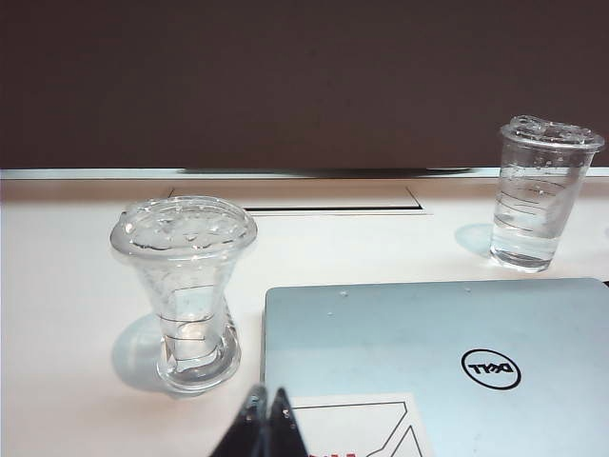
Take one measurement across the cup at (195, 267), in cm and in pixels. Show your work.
Real span ≈ 14.4 cm
Opposite edges: (170, 198), (234, 373)
Span in the image = √((234 − 170)² + (373 − 198)²) = 186 px
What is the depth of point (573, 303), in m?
0.403
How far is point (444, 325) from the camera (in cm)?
37.0
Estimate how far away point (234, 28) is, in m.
0.635
